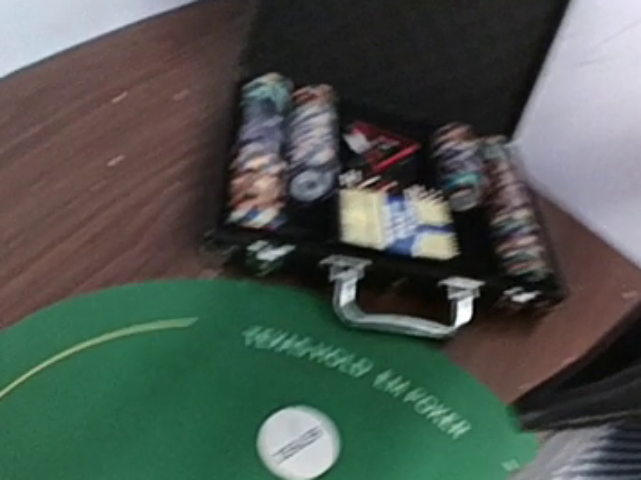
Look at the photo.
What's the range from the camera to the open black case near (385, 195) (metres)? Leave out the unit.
0.502
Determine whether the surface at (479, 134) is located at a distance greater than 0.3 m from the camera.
Yep
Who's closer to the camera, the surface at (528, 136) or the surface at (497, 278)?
surface at (497, 278)
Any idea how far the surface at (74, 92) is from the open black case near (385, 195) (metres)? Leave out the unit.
0.299
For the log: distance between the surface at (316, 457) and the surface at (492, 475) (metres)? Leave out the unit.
0.124
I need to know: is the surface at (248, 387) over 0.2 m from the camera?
Yep
